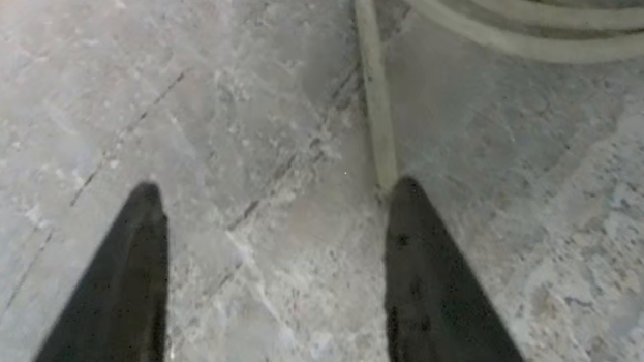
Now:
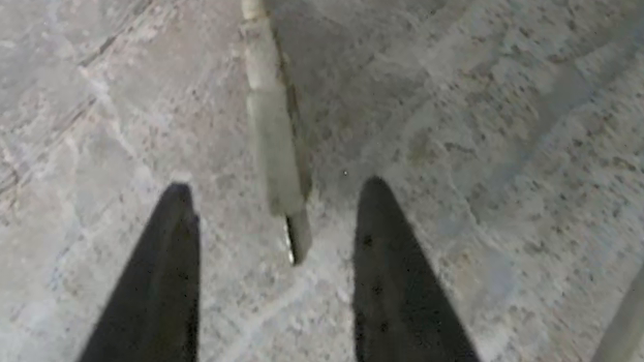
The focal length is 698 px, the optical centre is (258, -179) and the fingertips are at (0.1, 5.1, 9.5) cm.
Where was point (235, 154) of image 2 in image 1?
[371, 314]
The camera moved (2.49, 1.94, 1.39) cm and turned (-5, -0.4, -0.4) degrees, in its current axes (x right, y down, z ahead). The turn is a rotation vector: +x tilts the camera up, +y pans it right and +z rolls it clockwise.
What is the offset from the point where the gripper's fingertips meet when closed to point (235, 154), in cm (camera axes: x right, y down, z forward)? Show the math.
In image 1: (371, 314)
Lens distortion: small
With the camera's turn undone = (371, 314) rotated by (5, 0.4, 0.4) degrees = (367, 229)
Shift in x = 367 - 235 = 132 px
Pixels from centre = 367 - 258 = 109 px
Depth = (focal length * move right - pixels from centre * move ahead) / shift = (698 * 2.49 - 109 * 1.39) / 132 = (1738.02 - 151.51) / 132 = 1586.51 / 132 = 12.0 cm
Right of the camera: about -0.4 cm
Down from the camera: about 5.4 cm
Offset = (right, down, depth) - fingertips = (-0.4, 5.4, 12.0) - (0.1, 5.1, 9.5) = (-0.5, 0.3, 2.5) cm
Would the fingertips close on that exact spot? no
